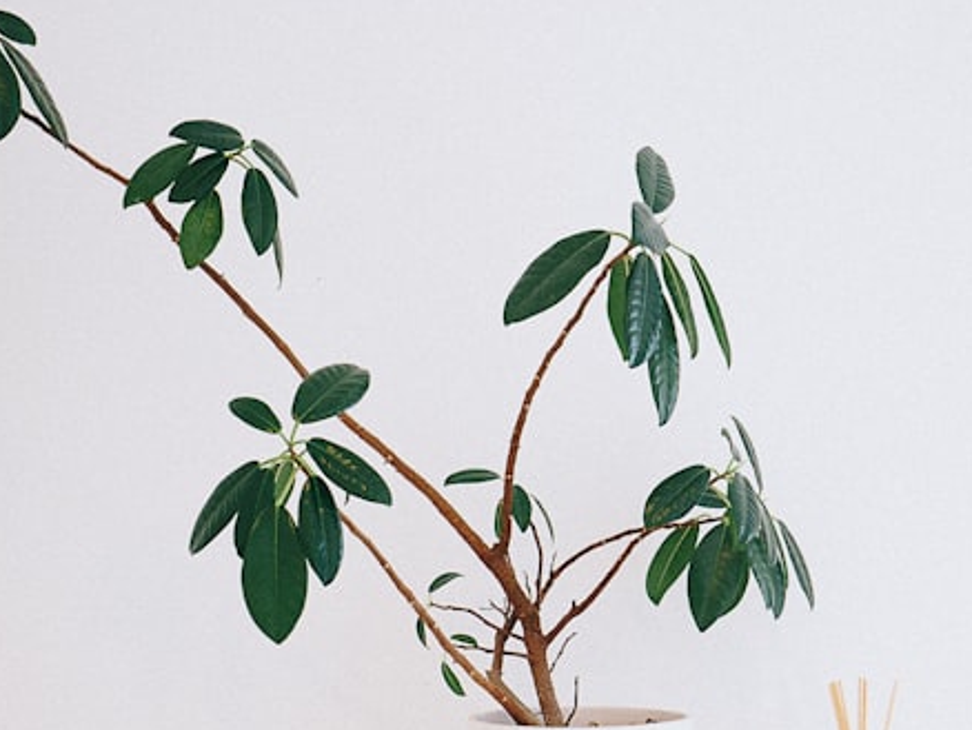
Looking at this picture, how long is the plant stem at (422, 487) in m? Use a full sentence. In real life, the plant stem at (422, 487) is about 0.58 m long.
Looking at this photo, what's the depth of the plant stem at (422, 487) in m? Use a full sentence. The distance from the camera to the plant stem at (422, 487) is 1.91 m.
